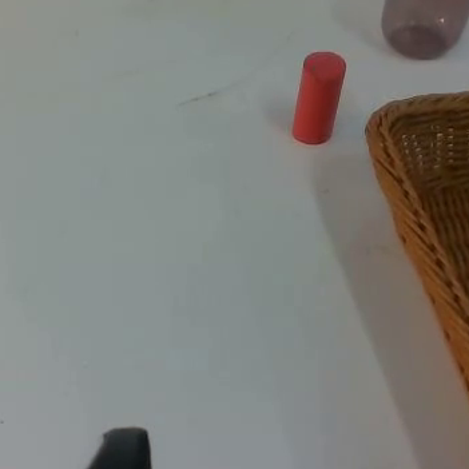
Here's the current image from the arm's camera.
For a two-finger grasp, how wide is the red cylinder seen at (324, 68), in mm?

Best guess: 27 mm.

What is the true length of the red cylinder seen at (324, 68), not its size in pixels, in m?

I make the red cylinder seen at (324, 68) about 0.066 m.

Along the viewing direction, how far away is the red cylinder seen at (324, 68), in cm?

The depth is 57.1 cm.

